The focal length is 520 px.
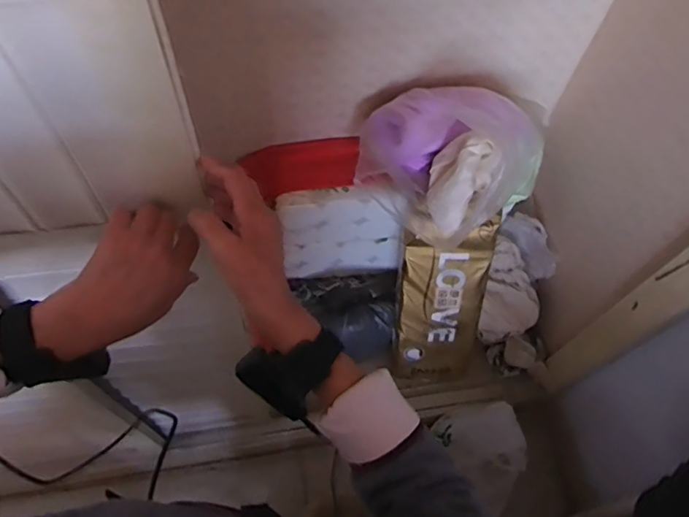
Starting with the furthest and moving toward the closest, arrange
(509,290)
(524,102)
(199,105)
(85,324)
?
1. (509,290)
2. (524,102)
3. (199,105)
4. (85,324)

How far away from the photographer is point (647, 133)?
3.382 feet

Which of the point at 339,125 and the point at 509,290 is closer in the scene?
the point at 339,125

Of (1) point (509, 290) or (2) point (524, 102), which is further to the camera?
(1) point (509, 290)

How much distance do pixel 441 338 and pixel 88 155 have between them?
1.051m

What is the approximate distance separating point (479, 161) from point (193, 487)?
1.109 m

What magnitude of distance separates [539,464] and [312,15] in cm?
130.0

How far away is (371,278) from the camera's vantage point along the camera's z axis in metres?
1.466

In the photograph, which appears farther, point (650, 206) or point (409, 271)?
point (409, 271)

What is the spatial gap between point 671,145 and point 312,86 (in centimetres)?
70.8

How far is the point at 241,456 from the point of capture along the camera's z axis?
4.655ft

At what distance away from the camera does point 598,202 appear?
1.198 meters

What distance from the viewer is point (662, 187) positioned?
100.3 centimetres

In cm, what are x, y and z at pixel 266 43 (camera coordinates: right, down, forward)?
(-14.8, -40.8, 99.5)

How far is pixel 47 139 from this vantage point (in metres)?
0.425

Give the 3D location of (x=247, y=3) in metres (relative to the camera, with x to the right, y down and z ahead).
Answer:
(-0.169, -0.441, 0.906)

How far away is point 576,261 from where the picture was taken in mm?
1305

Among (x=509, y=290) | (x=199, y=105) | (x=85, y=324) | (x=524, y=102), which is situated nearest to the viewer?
(x=85, y=324)

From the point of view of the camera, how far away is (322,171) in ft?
3.917

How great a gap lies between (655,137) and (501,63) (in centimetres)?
35.6

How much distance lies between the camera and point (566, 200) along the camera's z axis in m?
1.315

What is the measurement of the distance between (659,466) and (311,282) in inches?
36.02

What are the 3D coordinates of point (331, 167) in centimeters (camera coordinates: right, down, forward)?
(-2.9, -20.6, 118.9)
